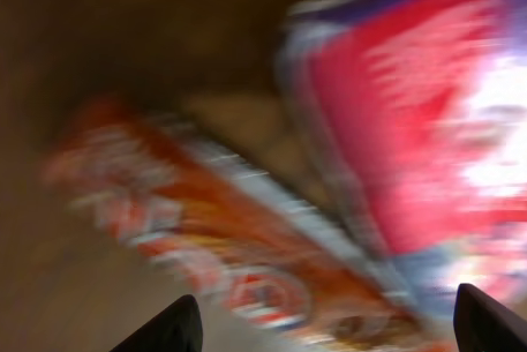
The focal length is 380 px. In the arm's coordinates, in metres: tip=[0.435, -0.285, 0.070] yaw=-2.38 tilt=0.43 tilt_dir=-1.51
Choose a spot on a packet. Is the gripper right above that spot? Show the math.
Packet: pixel (476, 90)
Going straight down, the gripper lands at: (270, 244)
Offset right in the picture ≈ 0.059 m
Offset up in the picture ≈ 0.063 m
Picture right, in the arm's axes = (cos(yaw), sin(yaw)) = (cos(-2.38), sin(-2.38)) = (-0.724, -0.690)
Picture up, in the arm's axes = (-sin(yaw), cos(yaw)) = (0.690, -0.724)
Move = offset right · picture right + offset up · picture up = 0.059 · (-0.724, -0.690) + 0.063 · (0.690, -0.724) = (0.001, -0.086) m
Goal = tip + move = (0.435, -0.285) + (0.001, -0.086) = (0.436, -0.371) m
Length of the move = √(0.001² + (-0.086)²) = 0.086 m
Lined up (within 0.02 m)? 0.086 ≥ 0.02, so no
